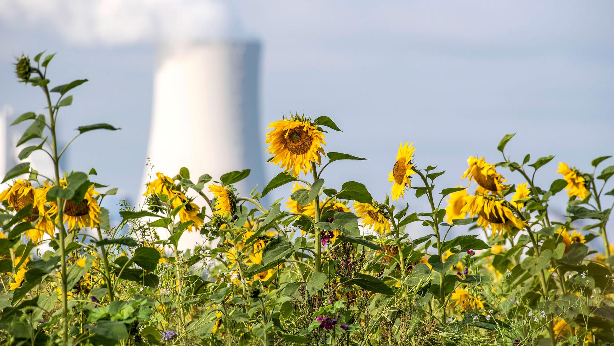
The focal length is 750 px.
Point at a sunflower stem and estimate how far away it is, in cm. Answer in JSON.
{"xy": [315, 227], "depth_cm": 203.0}
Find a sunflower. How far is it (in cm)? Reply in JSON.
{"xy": [491, 213], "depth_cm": 247.8}
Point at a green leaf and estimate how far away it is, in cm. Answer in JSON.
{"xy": [369, 284], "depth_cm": 198.8}
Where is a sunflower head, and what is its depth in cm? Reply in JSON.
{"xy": [295, 144], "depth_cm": 211.4}
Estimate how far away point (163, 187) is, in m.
2.550
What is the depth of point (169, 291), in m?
2.289
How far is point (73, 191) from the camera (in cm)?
161.6
